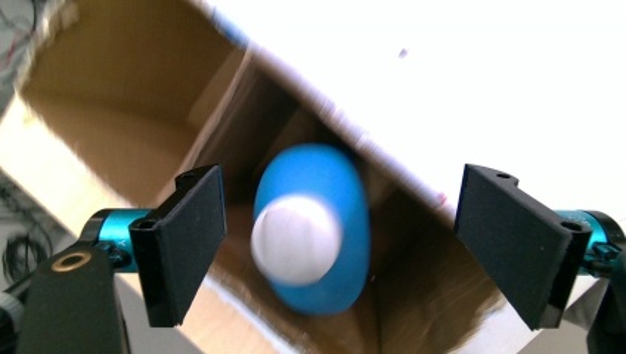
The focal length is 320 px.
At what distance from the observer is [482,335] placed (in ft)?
0.992

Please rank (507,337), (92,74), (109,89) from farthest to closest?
(507,337)
(109,89)
(92,74)

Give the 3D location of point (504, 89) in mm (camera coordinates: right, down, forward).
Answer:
(166, -77, 278)

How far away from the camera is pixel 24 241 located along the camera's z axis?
1191 mm

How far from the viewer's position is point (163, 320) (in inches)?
2.95

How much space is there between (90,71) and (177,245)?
18.2 cm

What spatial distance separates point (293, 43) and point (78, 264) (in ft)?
0.924

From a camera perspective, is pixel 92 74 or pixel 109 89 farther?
pixel 109 89

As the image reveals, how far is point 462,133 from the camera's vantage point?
11.28 inches

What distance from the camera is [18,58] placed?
1094mm

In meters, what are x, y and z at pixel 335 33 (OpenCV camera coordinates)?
(0.021, -0.134, 0.296)

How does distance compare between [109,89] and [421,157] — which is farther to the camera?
[421,157]

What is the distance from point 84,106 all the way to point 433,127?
10.72 inches

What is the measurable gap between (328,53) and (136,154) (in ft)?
0.613

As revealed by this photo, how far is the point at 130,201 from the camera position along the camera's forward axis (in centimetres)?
16.9

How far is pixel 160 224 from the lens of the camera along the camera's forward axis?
6.9 centimetres

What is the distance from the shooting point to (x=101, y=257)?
0.065 metres

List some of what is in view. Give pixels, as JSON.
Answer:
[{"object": "bright blue bottle", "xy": [313, 227]}, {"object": "white cap", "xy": [296, 239]}]
